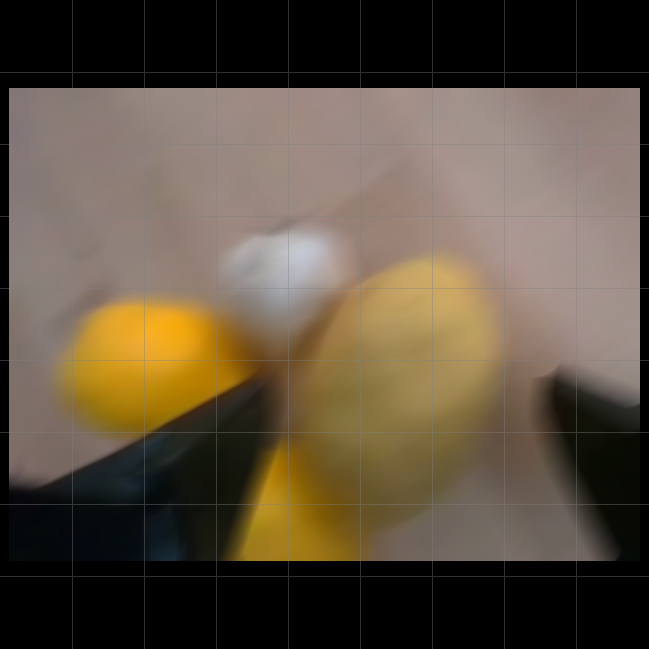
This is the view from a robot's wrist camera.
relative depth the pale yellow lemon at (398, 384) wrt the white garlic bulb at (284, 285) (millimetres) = -24
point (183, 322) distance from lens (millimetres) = 141
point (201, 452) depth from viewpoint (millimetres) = 72
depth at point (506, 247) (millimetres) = 149
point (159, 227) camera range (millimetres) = 193
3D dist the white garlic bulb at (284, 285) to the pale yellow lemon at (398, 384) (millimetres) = 46
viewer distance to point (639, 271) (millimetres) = 135
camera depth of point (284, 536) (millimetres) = 123
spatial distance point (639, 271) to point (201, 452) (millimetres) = 147
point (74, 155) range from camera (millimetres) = 210
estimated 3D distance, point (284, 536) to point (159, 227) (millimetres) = 138
